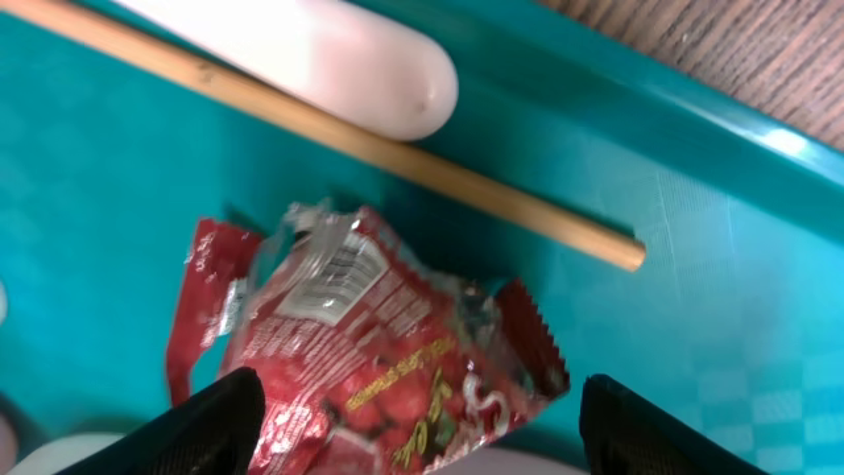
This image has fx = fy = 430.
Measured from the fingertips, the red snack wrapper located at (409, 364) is 1.1 cm away.
